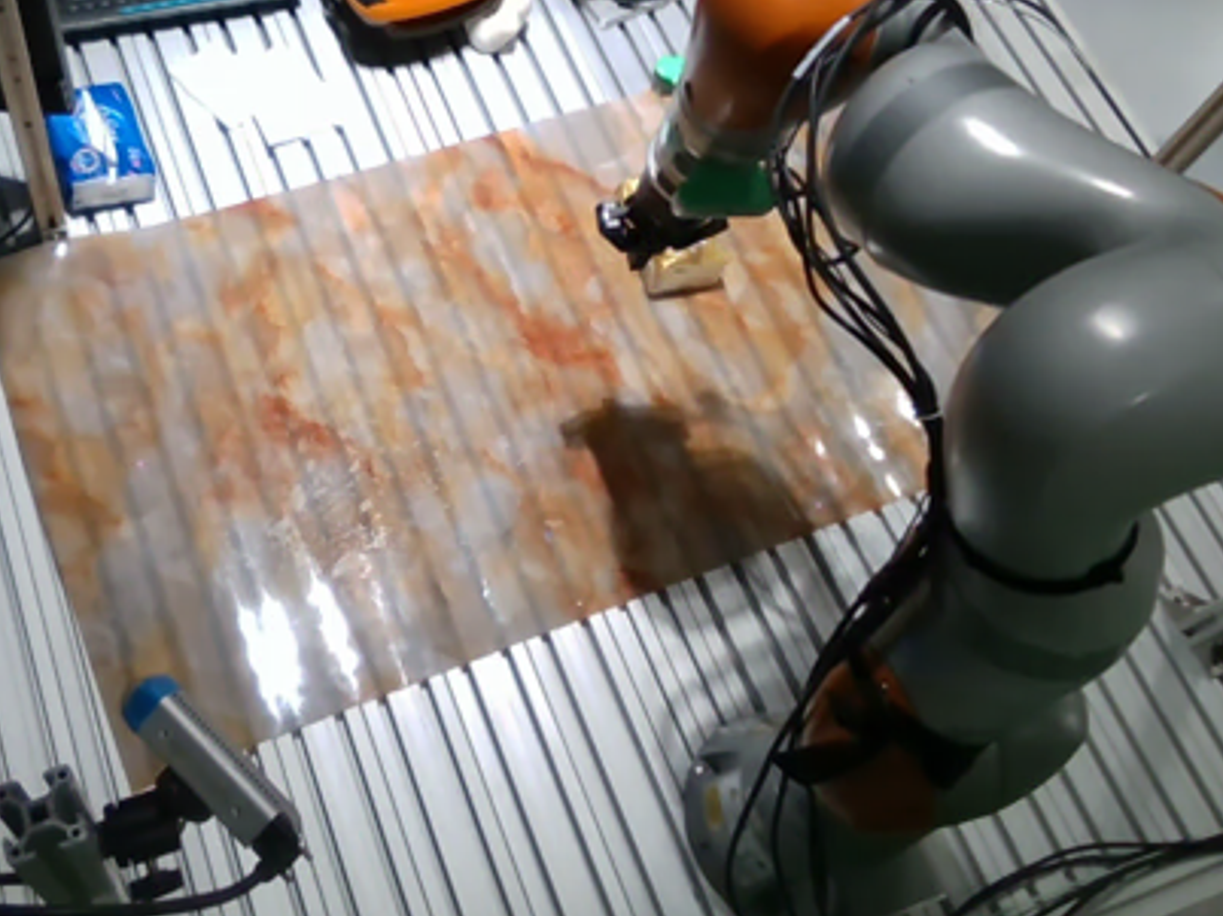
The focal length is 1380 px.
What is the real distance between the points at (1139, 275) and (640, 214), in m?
0.577
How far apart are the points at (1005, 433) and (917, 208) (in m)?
0.174
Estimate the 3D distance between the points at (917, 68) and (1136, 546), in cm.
31.1
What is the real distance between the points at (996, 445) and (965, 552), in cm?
13.8
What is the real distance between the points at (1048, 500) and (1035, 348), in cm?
8.1
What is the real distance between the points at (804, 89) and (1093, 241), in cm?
26.2
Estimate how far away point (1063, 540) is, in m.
0.739
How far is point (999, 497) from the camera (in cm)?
73.5
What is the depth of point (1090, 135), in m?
0.797
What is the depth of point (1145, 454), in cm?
68.4
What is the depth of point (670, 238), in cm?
127.7
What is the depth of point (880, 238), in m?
0.849
